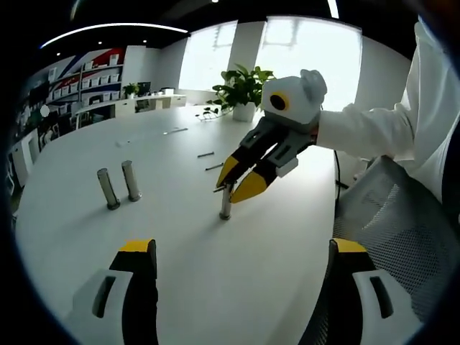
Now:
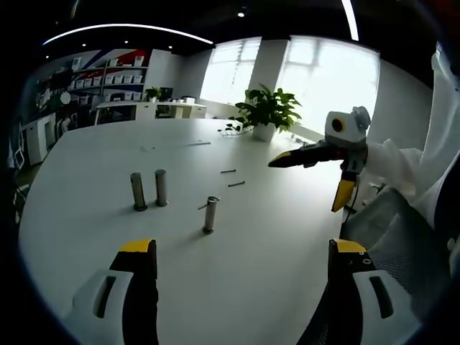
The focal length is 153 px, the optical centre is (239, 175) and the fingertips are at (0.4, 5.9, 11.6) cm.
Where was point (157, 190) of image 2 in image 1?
[127, 183]
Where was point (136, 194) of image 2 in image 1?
[106, 191]
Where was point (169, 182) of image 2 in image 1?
[139, 174]
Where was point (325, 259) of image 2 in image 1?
[323, 248]
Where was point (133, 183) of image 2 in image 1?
[100, 180]
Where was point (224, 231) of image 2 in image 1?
[203, 220]
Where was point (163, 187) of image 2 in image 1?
[132, 180]
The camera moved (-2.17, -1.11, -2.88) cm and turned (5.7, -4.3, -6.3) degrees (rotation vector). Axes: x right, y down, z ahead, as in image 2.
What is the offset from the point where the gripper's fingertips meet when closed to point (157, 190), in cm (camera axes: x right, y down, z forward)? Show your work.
Match in image 1: (127, 183)
Lens distortion: too large to triangulate
Depth ≈ 23.3 cm
Right of the camera ≈ -14.0 cm
Down from the camera ≈ 2.4 cm
Offset = (right, down, depth) - fingertips = (-14.0, 2.4, 23.3) - (0.4, 5.9, 11.6) = (-14.4, -3.5, 11.7) cm
Would the fingertips close on that exact spot? no
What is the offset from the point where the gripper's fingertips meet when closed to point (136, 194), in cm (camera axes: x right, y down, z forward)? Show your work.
Match in image 1: (106, 191)
Lens distortion: too large to triangulate
Depth ≈ 20.7 cm
Right of the camera ≈ -16.8 cm
Down from the camera ≈ 3.0 cm
Offset = (right, down, depth) - fingertips = (-16.8, 3.0, 20.7) - (0.4, 5.9, 11.6) = (-17.2, -2.9, 9.1) cm
Would the fingertips close on that exact spot? no
